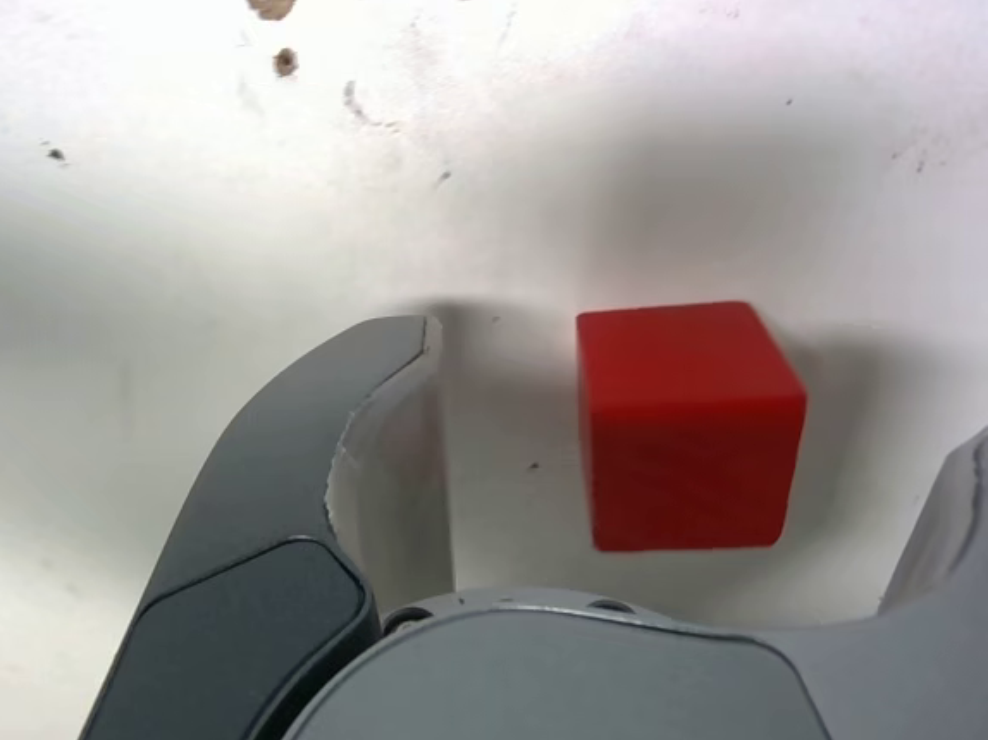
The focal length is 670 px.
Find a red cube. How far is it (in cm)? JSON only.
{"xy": [687, 424], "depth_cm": 12.6}
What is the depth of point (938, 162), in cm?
13.6
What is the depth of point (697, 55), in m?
0.130
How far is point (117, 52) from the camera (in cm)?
14.0
